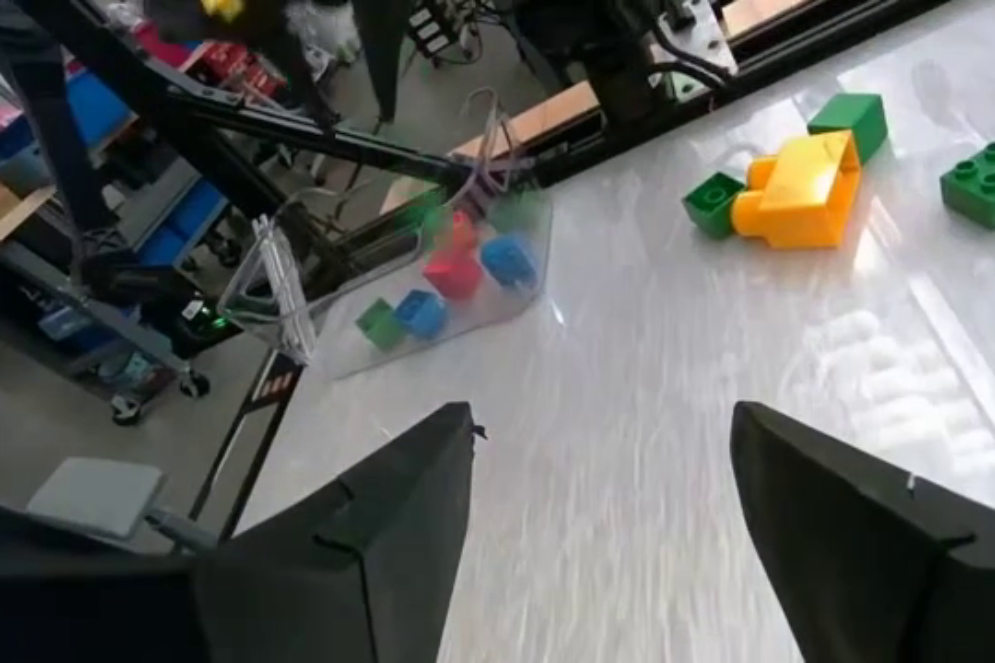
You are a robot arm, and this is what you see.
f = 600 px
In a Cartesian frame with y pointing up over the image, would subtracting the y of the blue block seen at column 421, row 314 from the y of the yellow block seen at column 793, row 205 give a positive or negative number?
positive
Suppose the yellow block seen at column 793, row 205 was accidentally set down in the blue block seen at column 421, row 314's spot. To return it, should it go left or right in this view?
right
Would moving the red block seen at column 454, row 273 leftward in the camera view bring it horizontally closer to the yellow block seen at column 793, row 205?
no
